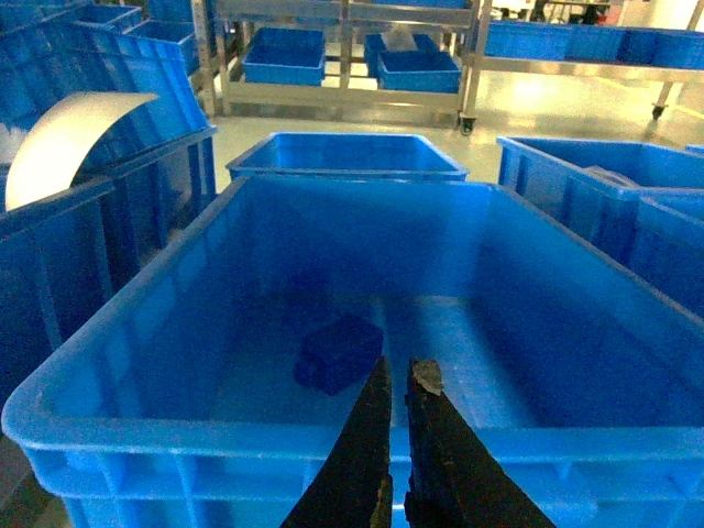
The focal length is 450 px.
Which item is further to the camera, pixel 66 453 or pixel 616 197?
pixel 616 197

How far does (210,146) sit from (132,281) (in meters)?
0.72

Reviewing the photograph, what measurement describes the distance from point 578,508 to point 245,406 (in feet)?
1.00

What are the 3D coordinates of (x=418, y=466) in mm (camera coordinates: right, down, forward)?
(11, 38, 86)

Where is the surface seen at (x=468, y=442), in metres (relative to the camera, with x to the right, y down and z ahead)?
(0.018, 0.029, 0.075)

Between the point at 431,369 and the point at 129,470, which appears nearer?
the point at 431,369

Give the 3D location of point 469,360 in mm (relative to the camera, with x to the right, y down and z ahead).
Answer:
(116, 94, 476)

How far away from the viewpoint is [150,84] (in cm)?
68.5

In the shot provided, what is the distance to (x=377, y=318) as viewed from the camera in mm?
545

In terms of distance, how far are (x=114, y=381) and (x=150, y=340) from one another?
0.04 metres

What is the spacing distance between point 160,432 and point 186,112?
77.8 centimetres

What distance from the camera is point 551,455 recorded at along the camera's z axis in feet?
0.48

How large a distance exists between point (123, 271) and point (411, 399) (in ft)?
1.82

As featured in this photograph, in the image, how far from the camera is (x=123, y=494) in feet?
0.50

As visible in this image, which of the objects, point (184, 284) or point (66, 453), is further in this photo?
point (184, 284)

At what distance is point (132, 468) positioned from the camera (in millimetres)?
155

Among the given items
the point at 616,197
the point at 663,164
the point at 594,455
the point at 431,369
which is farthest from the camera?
the point at 663,164

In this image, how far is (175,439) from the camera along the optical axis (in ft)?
0.47

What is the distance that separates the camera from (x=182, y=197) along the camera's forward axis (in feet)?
2.56

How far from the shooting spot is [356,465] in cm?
6.8

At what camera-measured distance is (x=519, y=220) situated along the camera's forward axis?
1.505 ft

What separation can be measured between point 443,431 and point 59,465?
0.511ft

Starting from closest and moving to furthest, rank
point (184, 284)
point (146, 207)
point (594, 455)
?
1. point (594, 455)
2. point (184, 284)
3. point (146, 207)
